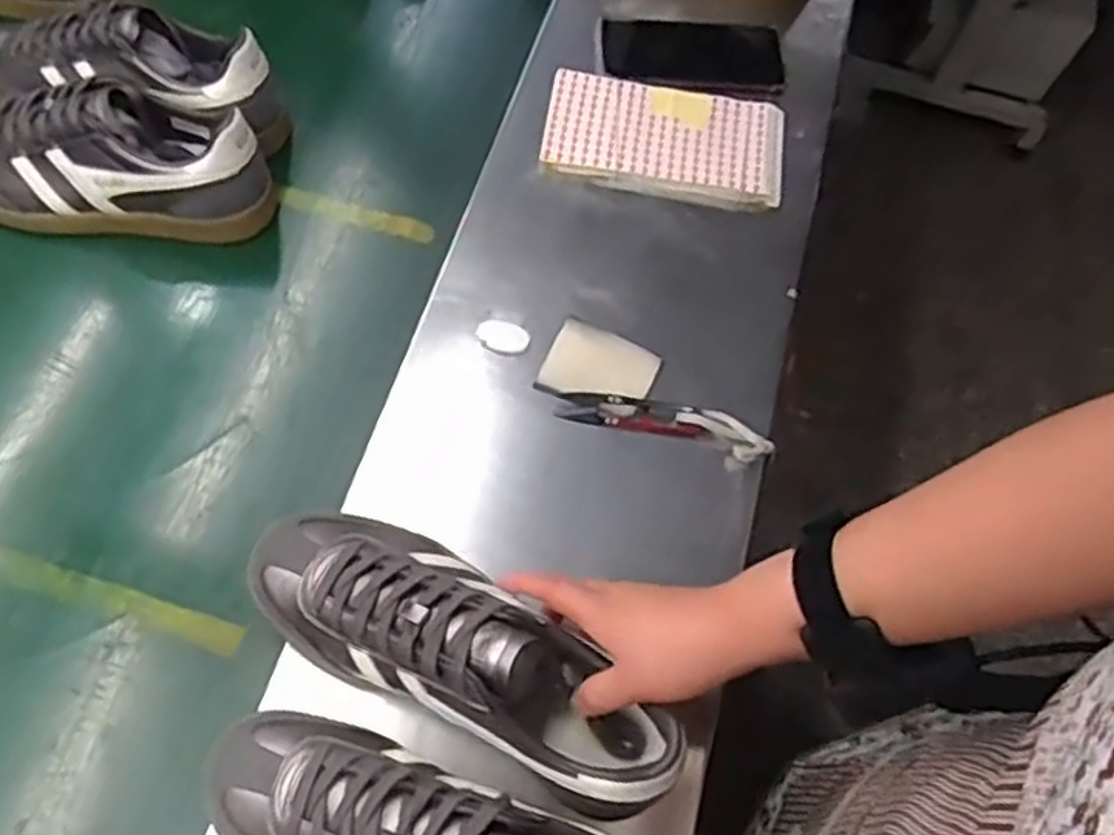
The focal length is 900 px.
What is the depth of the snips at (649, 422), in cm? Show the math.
Edges: (553, 394), (772, 453)
Actual size across the view ≈ 15.9 cm
Apparent size = √((772 - 553)² + (453 - 394)²) = 227 px
Distance = focal length · actual size / apparent size = 900 · 15.9 / 227 = 63.0 cm
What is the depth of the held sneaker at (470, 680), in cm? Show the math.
Edges: (259, 539), (678, 771)
Actual size across the view ≈ 27.1 cm
Apparent size = √((678 - 259)² + (771 - 539)²) = 479 px
Distance = focal length · actual size / apparent size = 900 · 27.1 / 479 = 50.9 cm
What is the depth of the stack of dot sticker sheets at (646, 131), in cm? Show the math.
Edges: (544, 124), (783, 163)
Actual size across the view ≈ 20.2 cm
Apparent size = √((783 - 544)² + (163 - 124)²) = 242 px
Distance = focal length · actual size / apparent size = 900 · 20.2 / 242 = 75.1 cm
